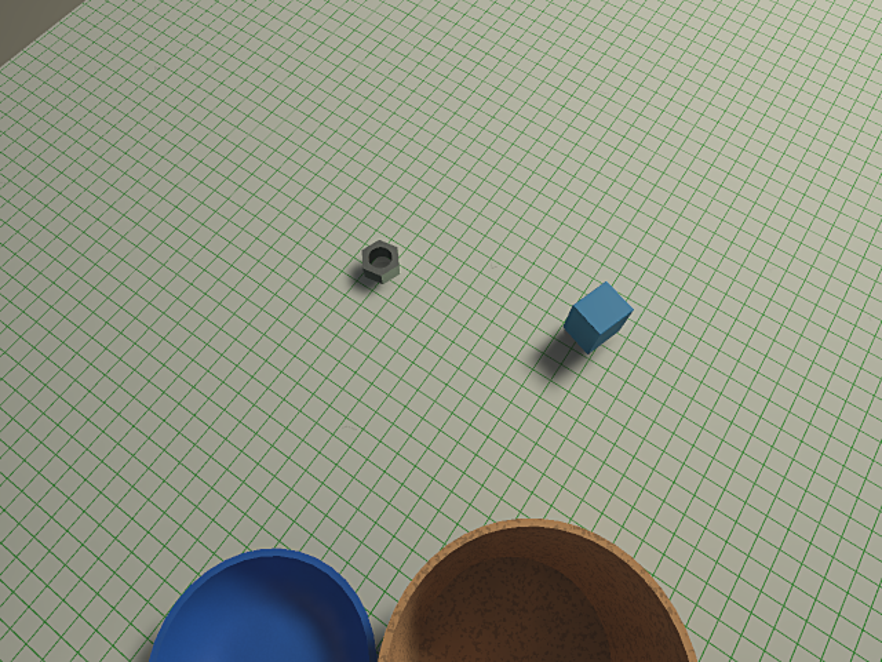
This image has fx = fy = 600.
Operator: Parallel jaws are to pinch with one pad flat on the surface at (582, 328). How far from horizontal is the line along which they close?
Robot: Approximately 0 degrees
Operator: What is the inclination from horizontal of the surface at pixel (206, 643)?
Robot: Approximately 40 degrees
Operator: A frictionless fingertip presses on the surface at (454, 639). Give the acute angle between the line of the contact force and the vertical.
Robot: Approximately 0 degrees
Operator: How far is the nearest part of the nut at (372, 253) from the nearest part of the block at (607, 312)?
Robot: Approximately 9.2 centimeters
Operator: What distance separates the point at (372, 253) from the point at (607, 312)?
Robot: Approximately 12.7 centimeters
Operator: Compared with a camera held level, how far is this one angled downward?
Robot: Approximately 67 degrees
